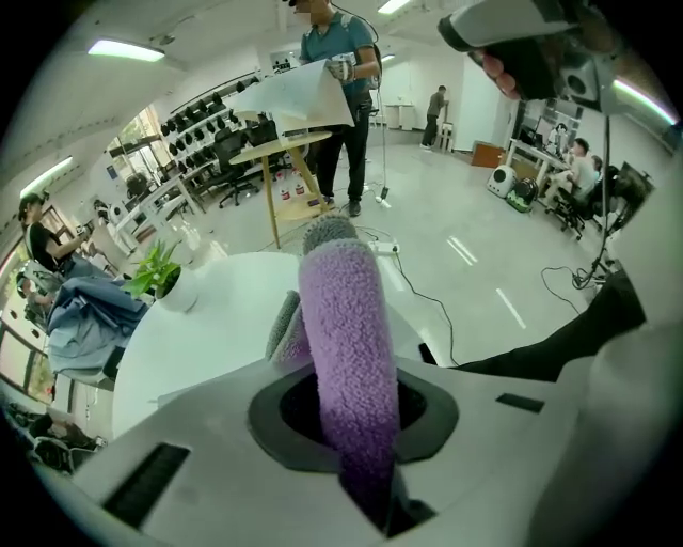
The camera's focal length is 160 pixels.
(1) How far off is the cloth at pixel (x=345, y=331) from whoever took this picture, in m? Leave out the unit.
Solution: 0.06
(2) camera to the table at pixel (x=203, y=331) distance pls
[m] Leave out the unit.
Solution: 0.14
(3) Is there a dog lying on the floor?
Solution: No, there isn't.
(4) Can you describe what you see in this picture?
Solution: A fuzzy purple and grey object is held up close to my camera above a white table, with people working in a bright office or lab behind it.
(5) What's the camera's distance to the spot at (x=234, y=181), in m? Leave out the unit.
Solution: 1.90
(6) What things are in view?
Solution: I can see a fuzzy purple item, a potted plant, tables, blue fabric, office chairs, cables, ceiling lights and several people.
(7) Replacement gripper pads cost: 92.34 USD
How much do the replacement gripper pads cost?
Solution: 92.34 USD
